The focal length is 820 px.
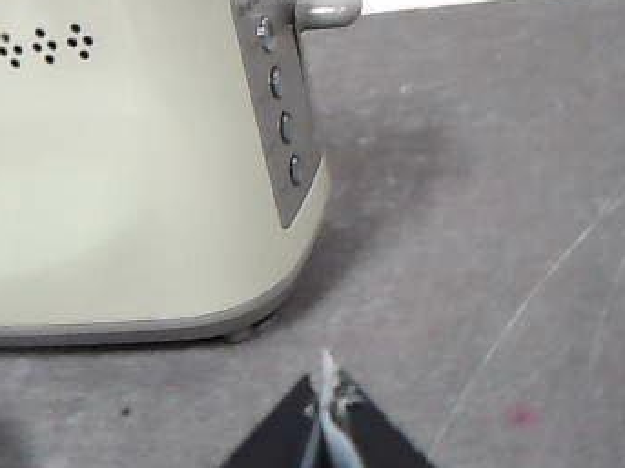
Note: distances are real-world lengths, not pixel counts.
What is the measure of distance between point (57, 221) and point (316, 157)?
5.08 inches

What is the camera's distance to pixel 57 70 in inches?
11.70

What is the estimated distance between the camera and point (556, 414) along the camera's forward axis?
0.982ft

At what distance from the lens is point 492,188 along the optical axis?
45.0 cm

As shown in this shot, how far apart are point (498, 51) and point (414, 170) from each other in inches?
7.50

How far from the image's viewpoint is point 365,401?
0.379ft

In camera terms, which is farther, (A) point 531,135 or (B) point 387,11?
(B) point 387,11

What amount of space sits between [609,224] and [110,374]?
0.807 feet

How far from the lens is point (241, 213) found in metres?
0.336

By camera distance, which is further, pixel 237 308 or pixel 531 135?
pixel 531 135

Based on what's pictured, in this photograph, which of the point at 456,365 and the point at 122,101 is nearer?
the point at 122,101

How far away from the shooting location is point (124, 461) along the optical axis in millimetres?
318

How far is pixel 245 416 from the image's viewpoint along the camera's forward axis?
12.93 inches

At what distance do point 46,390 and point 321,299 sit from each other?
0.424 ft

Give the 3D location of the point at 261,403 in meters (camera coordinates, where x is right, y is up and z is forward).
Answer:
(-0.021, -0.069, 0.333)

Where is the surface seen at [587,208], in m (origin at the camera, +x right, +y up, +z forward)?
(0.139, 0.013, 0.414)

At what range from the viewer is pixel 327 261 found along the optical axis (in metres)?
0.416
